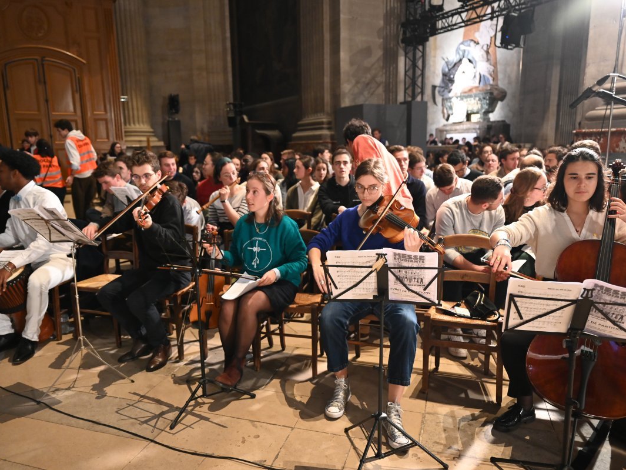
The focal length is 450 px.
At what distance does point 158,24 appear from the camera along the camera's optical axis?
40.6 feet

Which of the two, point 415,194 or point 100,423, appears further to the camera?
point 415,194

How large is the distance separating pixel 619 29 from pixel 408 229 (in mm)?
4142

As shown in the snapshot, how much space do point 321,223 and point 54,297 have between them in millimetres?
2649

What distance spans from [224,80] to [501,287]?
11.7m

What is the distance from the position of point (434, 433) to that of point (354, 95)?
8.90 meters

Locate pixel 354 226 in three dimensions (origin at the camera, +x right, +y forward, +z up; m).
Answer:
(0.28, 3.02, 0.06)

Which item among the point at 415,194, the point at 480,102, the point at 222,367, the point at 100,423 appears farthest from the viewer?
the point at 480,102

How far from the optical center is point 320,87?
1055cm

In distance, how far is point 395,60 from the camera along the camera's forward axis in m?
10.7

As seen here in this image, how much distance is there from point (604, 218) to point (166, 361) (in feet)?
10.3

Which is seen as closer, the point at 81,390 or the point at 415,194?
the point at 81,390

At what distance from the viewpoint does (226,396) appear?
3.03 metres

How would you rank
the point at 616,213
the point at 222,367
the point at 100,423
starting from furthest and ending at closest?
1. the point at 222,367
2. the point at 100,423
3. the point at 616,213

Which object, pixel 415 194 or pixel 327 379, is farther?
pixel 415 194

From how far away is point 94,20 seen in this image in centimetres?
1084

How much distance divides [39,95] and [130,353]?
957cm

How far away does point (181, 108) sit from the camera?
13.0 metres

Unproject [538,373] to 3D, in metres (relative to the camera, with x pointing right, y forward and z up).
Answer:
(1.13, 2.27, -0.70)

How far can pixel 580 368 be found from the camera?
2252mm

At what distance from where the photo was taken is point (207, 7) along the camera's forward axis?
1263 centimetres

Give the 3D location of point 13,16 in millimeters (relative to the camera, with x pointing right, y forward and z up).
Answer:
(-6800, 9951, 4969)

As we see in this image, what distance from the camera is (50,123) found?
10.6 meters
